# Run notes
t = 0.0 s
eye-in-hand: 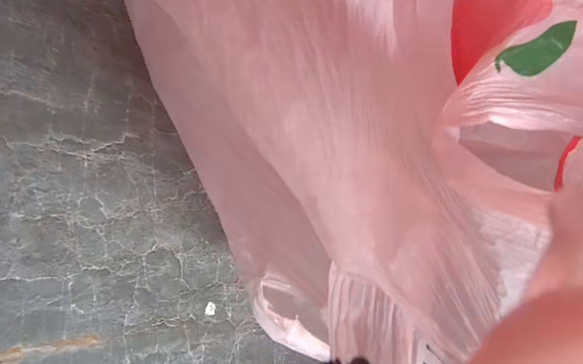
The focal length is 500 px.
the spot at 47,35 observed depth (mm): 258
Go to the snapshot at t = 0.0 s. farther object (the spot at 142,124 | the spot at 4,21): spot at 142,124
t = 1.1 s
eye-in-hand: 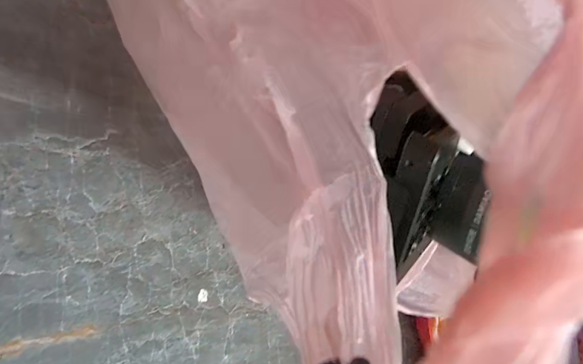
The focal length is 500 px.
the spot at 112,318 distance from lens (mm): 290
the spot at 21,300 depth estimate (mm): 262
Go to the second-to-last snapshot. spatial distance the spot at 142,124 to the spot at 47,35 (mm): 64
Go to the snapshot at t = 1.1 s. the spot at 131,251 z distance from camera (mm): 299
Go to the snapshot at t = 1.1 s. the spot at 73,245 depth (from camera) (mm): 278
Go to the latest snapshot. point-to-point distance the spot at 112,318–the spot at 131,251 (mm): 33
